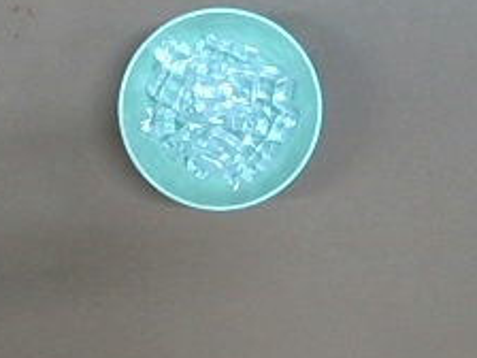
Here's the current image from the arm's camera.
I'm curious how wide the green bowl @ (235,24) is. (in m) Number only.
0.137

In this picture, how far from the camera is the green bowl @ (235,24), in m? Number only.
0.558

